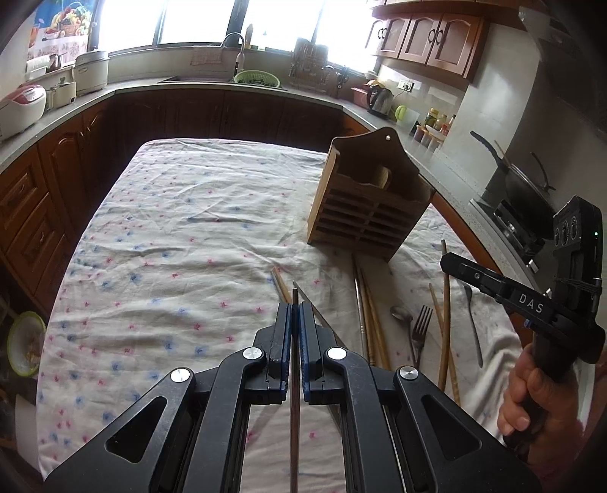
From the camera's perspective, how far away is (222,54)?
1233mm

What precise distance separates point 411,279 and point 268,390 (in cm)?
34.4

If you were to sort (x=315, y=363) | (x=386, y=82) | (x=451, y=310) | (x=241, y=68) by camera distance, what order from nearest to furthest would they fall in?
(x=315, y=363), (x=451, y=310), (x=241, y=68), (x=386, y=82)

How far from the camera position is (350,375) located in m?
0.06

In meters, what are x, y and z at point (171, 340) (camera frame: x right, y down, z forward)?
(-0.118, 0.090, 0.196)

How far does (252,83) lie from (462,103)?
1.24 m

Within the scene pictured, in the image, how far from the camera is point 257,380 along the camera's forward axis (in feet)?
0.22

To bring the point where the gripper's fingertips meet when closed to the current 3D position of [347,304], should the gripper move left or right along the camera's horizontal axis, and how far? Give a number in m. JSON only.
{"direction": "right", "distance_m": 0.069}

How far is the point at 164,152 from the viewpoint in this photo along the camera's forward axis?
0.45m

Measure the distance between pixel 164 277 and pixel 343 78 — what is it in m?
1.79

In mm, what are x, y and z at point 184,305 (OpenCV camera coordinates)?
(-114, 60, 227)

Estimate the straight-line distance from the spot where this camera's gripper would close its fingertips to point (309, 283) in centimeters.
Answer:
16.1

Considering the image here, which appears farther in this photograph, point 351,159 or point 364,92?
point 364,92

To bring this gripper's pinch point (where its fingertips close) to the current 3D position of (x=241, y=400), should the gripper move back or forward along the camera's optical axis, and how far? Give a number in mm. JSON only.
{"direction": "back", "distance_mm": 77}

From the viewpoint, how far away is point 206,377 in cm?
6.3

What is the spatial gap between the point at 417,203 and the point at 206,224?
295mm

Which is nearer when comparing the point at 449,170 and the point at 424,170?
the point at 424,170

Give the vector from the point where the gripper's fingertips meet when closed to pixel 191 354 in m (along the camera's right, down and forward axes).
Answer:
(-0.096, 0.065, 0.062)

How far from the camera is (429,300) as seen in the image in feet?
1.04

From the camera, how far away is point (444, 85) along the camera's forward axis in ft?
3.25

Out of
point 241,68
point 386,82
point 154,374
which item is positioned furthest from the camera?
point 386,82

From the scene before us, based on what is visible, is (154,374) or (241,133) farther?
(241,133)

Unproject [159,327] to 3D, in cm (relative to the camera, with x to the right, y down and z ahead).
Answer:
(-13.3, 8.0, 20.0)

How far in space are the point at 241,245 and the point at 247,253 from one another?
0.02m

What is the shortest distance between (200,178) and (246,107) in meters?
1.03

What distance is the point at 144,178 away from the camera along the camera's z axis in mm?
362

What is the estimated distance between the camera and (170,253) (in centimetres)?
26.7
